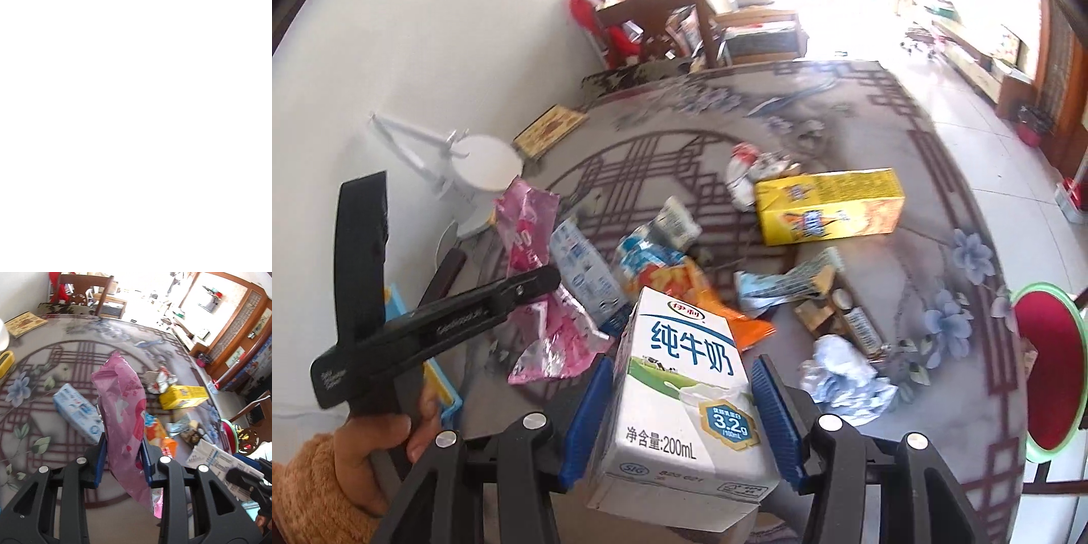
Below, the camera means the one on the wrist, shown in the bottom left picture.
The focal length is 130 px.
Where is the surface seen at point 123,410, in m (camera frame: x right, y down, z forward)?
(-0.010, 0.002, 0.095)

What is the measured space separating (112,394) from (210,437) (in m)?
0.36

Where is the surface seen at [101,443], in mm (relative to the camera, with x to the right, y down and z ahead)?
(-27, 29, 98)

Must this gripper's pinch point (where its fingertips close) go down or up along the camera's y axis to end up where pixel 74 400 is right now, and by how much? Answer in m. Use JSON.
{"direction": "up", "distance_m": 0.041}

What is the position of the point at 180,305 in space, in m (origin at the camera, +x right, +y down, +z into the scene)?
(1.496, -3.148, 2.865)

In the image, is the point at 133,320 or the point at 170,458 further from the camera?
the point at 133,320

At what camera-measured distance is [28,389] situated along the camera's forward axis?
20.6 cm

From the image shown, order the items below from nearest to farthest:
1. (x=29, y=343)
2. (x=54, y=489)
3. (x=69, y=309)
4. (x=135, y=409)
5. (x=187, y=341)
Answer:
(x=54, y=489) → (x=135, y=409) → (x=29, y=343) → (x=69, y=309) → (x=187, y=341)

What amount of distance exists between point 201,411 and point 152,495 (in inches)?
13.48

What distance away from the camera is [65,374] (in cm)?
26.2

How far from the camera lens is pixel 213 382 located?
2.04 m

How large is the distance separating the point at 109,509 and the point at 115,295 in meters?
3.52

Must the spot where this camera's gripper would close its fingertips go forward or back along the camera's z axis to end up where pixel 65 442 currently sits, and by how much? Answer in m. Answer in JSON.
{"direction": "forward", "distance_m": 0.065}

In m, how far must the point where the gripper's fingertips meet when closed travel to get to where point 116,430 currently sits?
0.04

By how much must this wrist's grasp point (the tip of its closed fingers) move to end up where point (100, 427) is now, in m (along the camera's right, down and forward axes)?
(-0.039, -0.001, 0.053)

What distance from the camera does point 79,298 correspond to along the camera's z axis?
0.60 meters

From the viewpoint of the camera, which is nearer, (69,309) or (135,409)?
(135,409)

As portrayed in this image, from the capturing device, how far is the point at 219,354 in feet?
6.57

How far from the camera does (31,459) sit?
15.4 centimetres

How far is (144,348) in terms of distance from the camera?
1.420ft

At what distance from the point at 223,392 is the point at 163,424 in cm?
268.1

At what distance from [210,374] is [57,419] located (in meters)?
2.81

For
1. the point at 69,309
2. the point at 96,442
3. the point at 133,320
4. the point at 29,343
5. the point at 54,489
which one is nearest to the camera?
the point at 54,489

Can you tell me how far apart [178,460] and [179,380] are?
0.850 feet

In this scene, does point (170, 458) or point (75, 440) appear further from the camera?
point (75, 440)

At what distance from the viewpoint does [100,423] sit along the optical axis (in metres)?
0.19

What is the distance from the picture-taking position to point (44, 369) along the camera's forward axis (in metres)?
0.25
